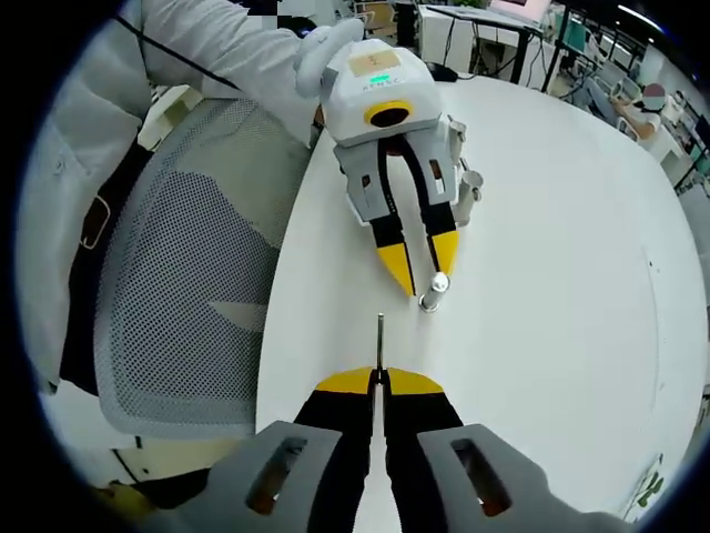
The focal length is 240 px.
Input: distance camera the spot at pixel (409, 210)
I need it in mm. Roughly is fine. Digits only.
Output: 246
Input: The spot at pixel (442, 163) and the spot at pixel (467, 241): which of them is farther from the lens?
Output: spot at pixel (467, 241)
Input: the spot at pixel (477, 245) further than 100 mm from cam
Return a boolean.
Output: true
Input: Roughly how much farther back than the spot at pixel (291, 456) is the spot at pixel (453, 239)? I need it in mm. Roughly is fine. Digits only.
Output: 122
Input: i need the depth for the spot at pixel (337, 241)
I need it in mm. Roughly is fine. Digits only.
Output: 241
